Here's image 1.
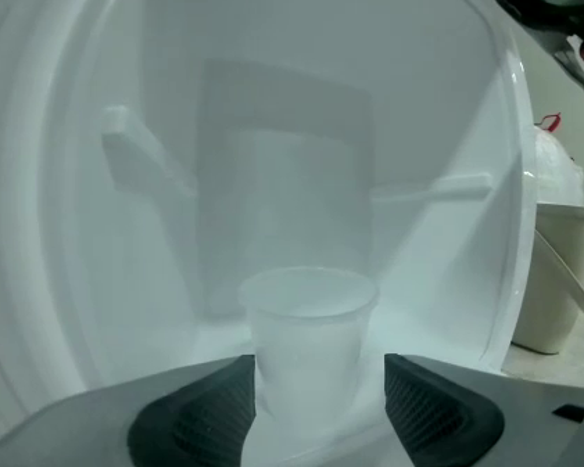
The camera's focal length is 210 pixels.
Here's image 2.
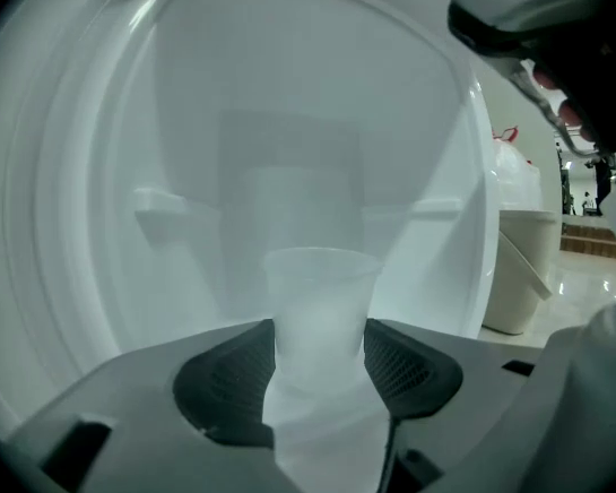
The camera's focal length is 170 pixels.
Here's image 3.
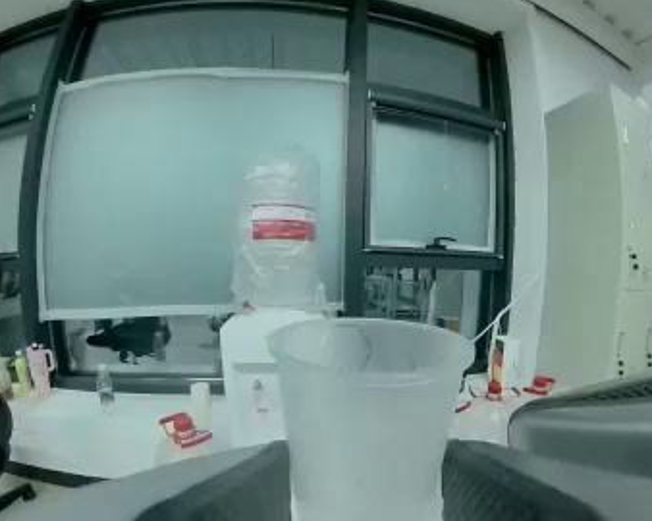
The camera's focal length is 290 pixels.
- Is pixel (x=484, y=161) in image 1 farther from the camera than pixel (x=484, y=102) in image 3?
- No
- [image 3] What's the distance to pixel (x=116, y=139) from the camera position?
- Approx. 1.323 metres
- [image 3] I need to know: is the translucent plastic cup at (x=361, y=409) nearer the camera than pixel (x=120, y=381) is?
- Yes
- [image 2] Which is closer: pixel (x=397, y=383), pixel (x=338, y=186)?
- Pixel (x=397, y=383)
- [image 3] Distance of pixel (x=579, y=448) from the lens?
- Approx. 0.056 metres
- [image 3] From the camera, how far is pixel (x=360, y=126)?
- Approx. 1.395 metres
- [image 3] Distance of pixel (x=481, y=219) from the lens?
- Approx. 1.554 metres
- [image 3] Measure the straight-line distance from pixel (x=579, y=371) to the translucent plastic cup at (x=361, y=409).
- Approx. 1.466 metres
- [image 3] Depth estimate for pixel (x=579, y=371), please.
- Approx. 0.933 metres
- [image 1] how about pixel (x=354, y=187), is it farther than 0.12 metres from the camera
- Yes
